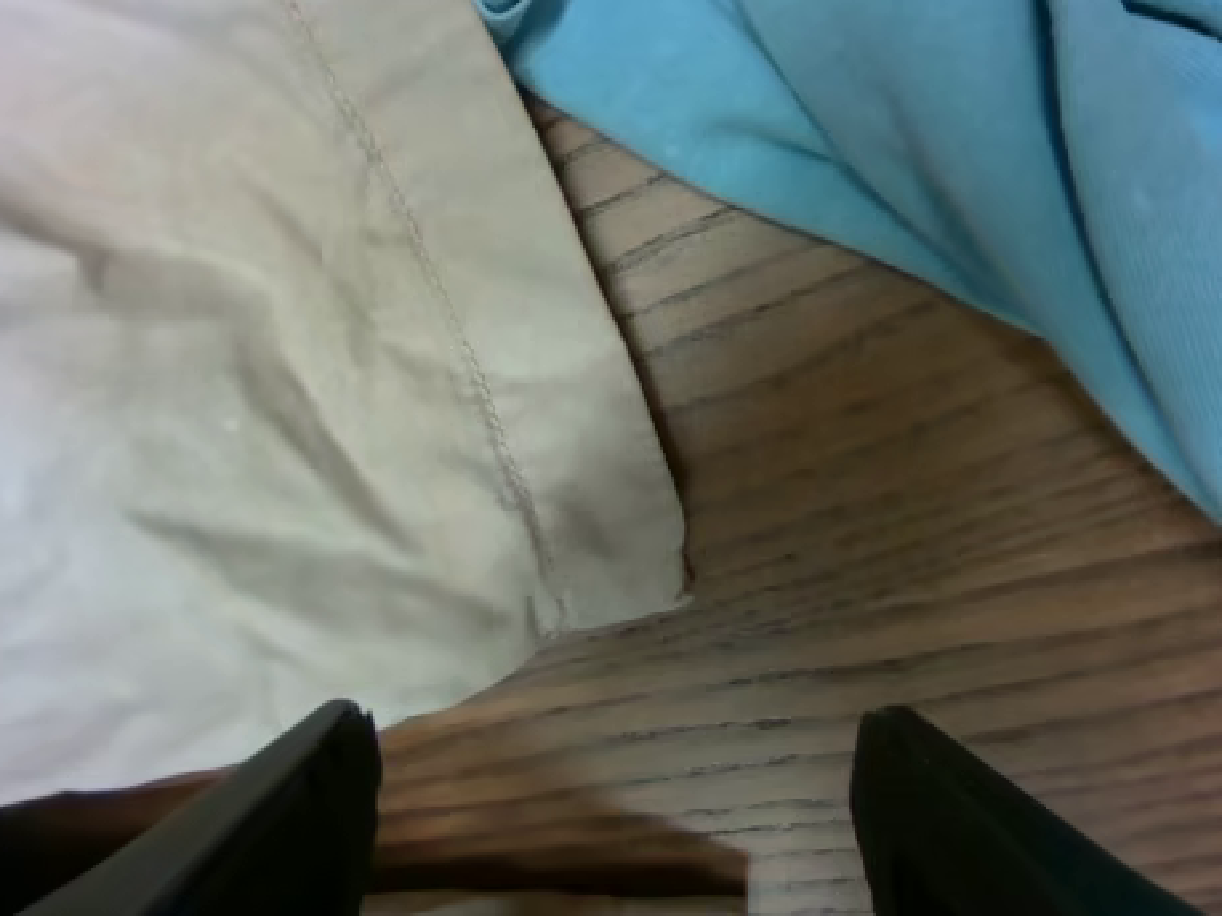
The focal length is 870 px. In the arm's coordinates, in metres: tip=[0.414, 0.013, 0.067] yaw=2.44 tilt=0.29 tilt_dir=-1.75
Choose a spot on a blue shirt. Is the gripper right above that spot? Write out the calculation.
Blue shirt: pixel (1047, 201)
Spot straight below the gripper: (669, 554)
Error right in the image ~ 0.056 m
Error up in the image ~ 0.063 m
Image right, in the arm's axes = (cos(yaw), sin(yaw)) = (cos(2.44), sin(2.44)) = (-0.764, 0.645)
Image up, in the arm's axes = (-sin(yaw), cos(yaw)) = (-0.645, -0.764)
Move = error right * image right + error up * image up = 0.056 * (-0.764, 0.645) + 0.063 * (-0.645, -0.764) = (-0.083, -0.012) m
Target = tip + move = (0.414, 0.013) + (-0.083, -0.012) = (0.331, 0.001) m
Distance to move = sqrt((-0.083)**2 + (-0.012)**2) = 0.084 m
Lined up (within 0.02 m)? 0.084 >= 0.02, so no
